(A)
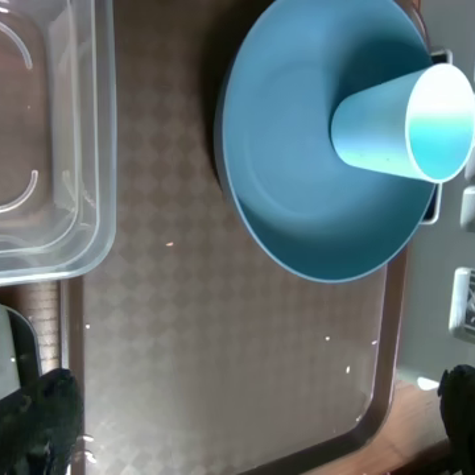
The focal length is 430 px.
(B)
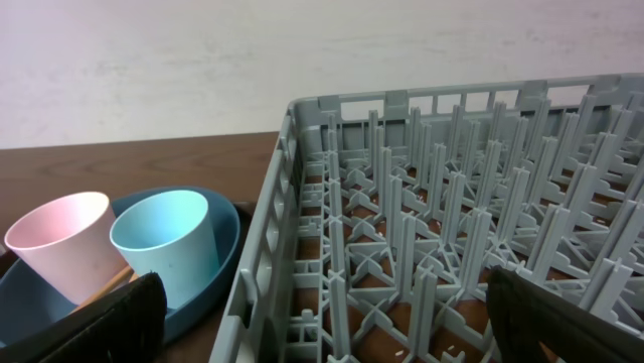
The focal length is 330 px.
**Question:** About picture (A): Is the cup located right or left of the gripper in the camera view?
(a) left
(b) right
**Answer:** b

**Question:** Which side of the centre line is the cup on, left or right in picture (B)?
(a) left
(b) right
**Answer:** a

